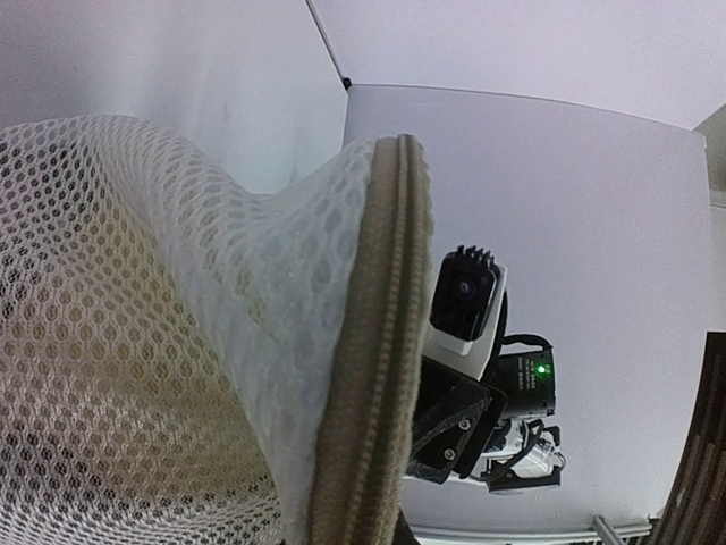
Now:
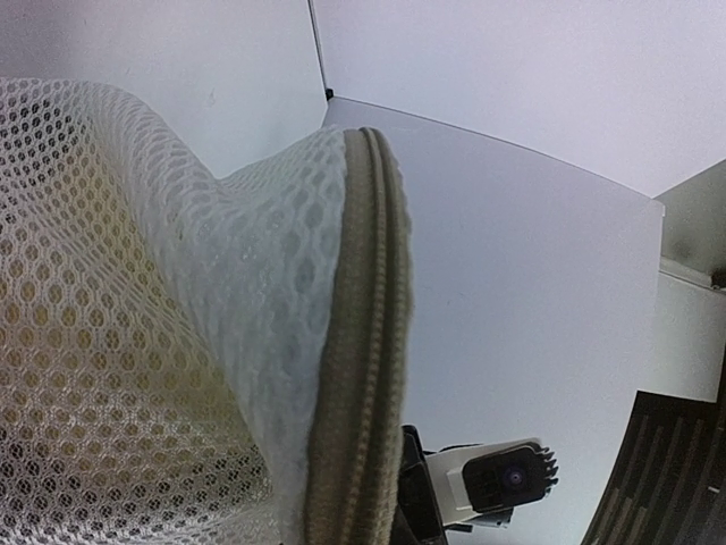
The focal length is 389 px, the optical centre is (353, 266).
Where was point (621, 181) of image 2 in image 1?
[655, 118]
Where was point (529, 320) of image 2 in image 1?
[588, 277]
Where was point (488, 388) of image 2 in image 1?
[557, 353]
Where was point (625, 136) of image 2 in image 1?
[651, 72]
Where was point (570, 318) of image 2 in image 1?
[628, 268]
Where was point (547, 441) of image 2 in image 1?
[622, 398]
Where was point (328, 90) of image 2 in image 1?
[345, 79]
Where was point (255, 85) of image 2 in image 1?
[268, 91]
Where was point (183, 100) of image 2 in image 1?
[196, 121]
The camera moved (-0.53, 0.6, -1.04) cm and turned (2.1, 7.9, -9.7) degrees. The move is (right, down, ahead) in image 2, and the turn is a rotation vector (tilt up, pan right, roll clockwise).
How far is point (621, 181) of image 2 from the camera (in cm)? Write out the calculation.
In image 1: (655, 118)
Lens distortion: too large to triangulate
Estimated depth ≈ 85.5 cm
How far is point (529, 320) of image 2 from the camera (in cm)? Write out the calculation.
In image 1: (588, 277)
Lens distortion: too large to triangulate
Estimated depth ≈ 82.6 cm
